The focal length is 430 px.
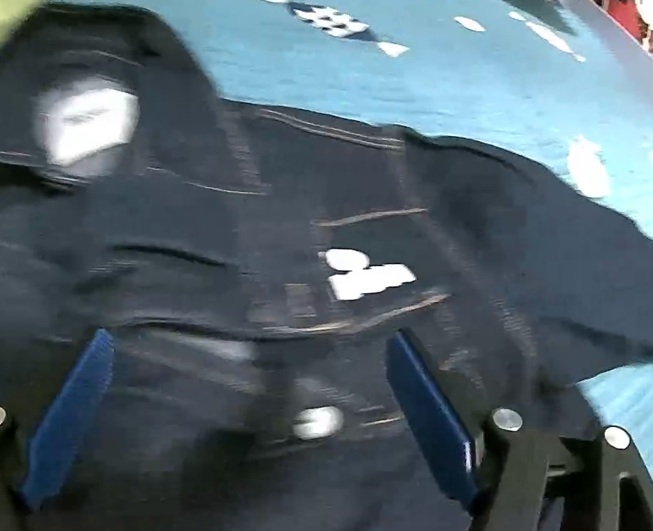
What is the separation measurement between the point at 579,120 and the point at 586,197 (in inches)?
6.03

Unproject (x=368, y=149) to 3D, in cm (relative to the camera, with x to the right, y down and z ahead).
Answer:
(2.7, -7.1, 25.7)

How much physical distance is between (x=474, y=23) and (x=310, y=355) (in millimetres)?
501

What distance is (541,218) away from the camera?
0.279 meters

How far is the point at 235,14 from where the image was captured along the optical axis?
317 mm

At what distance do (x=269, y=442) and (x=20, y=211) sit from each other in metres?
0.157

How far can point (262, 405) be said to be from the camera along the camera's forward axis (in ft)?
0.524

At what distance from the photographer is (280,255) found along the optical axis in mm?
196

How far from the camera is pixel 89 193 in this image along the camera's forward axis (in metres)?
0.176

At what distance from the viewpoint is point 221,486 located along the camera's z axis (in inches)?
5.47

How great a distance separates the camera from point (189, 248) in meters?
0.181

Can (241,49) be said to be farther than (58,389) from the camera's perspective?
Yes

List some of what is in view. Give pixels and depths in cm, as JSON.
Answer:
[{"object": "dark denim jacket", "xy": [181, 258], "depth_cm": 17.8}]

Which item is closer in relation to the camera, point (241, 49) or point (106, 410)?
point (106, 410)

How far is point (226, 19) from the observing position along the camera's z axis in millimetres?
308

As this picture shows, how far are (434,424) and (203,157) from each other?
0.173 m

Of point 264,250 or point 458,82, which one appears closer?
point 264,250

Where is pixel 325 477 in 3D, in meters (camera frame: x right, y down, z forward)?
(0.003, 0.084, 0.153)
